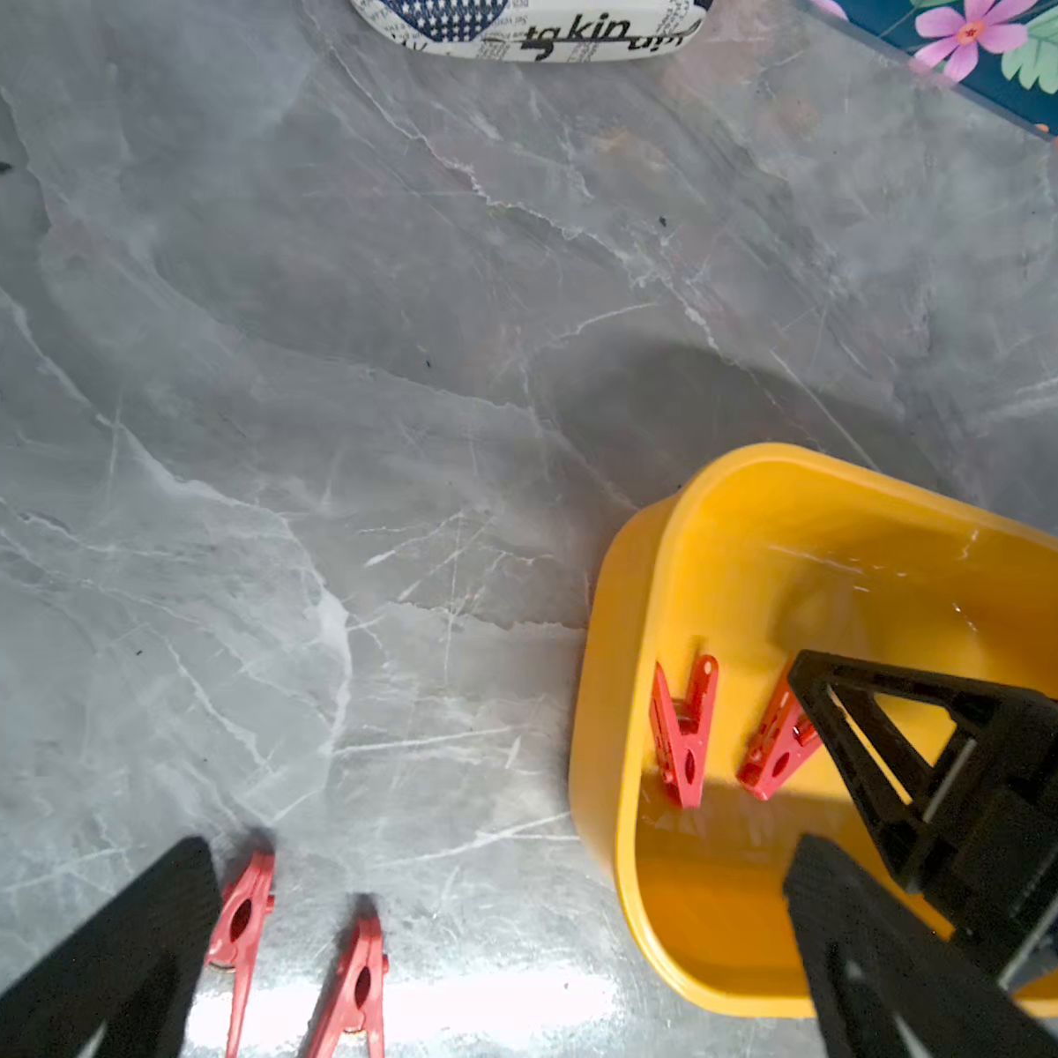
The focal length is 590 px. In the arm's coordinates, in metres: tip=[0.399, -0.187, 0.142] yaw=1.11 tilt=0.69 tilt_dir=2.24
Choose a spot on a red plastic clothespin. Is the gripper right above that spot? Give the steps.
Red plastic clothespin: pixel (357, 1001)
Where the gripper would land: (399, 731)
Error right in the image ≈ -0.012 m
Error up in the image ≈ -0.082 m
Image right, in the arm's axes = (cos(yaw), sin(yaw)) = (cos(1.11), sin(1.11)) = (0.445, 0.896)
Image up, in the arm's axes = (-sin(yaw), cos(yaw)) = (-0.896, 0.445)
Move = error right × image right + error up × image up = -0.012 × (0.445, 0.896) + (-0.082) × (-0.896, 0.445) = (0.068, -0.047) m
Goal = tip + move = (0.399, -0.187) + (0.068, -0.047) = (0.467, -0.234) m
Distance to move = √(0.068² + (-0.047)²) = 0.083 m
Lined up (within 0.02 m)? 0.083 ≥ 0.02, so no
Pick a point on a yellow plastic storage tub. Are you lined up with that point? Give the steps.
Yellow plastic storage tub: pixel (798, 553)
Where the gripper would land: (399, 731)
Error right in the image ≈ 0.176 m
Error up in the image ≈ 0.065 m
Image right, in the arm's axes = (cos(yaw), sin(yaw)) = (cos(1.11), sin(1.11)) = (0.445, 0.896)
Image up, in the arm's axes = (-sin(yaw), cos(yaw)) = (-0.896, 0.445)
Move = error right × image right + error up × image up = 0.176 × (0.445, 0.896) + 0.065 × (-0.896, 0.445) = (0.020, 0.187) m
Goal = tip + move = (0.399, -0.187) + (0.020, 0.187) = (0.419, 0.000) m
Distance to move = √(0.020² + 0.187²) = 0.188 m
Lined up (within 0.02 m)? 0.188 ≥ 0.02, so no
